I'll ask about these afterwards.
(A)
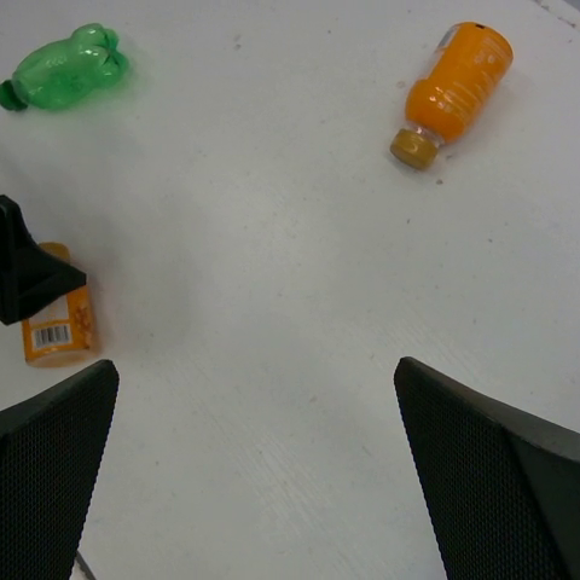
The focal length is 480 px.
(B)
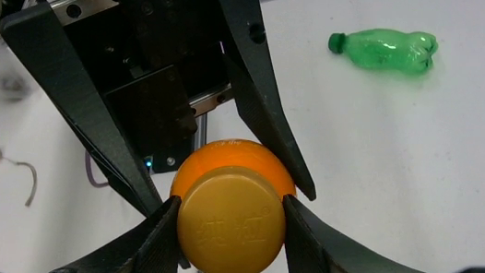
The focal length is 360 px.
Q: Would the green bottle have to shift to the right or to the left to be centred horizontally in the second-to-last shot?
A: right
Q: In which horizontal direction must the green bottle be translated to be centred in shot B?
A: left
